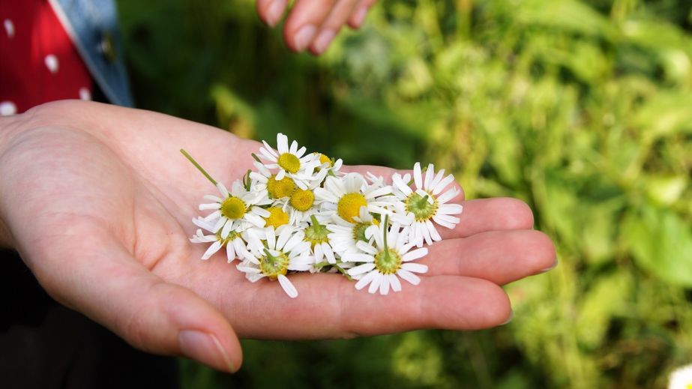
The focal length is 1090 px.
Query: Estimate how far from the lens the spot at (669, 249) is.
Result: That's 16.5 in.
Query: In this picture, how far from the camera is the white daisy flower seen at (357, 197)?
Result: About 12.9 in.
Query: Which has more distance from the camera: the spot at (88, 84) or the spot at (0, 129)?
Result: The spot at (88, 84) is the farther one.
Query: Depth of the bunch of white daisies from the viewer?
Result: Roughly 13.1 in.
Query: Give me the range from the camera to the spot at (149, 157).
Result: Somewhere near 13.2 in.
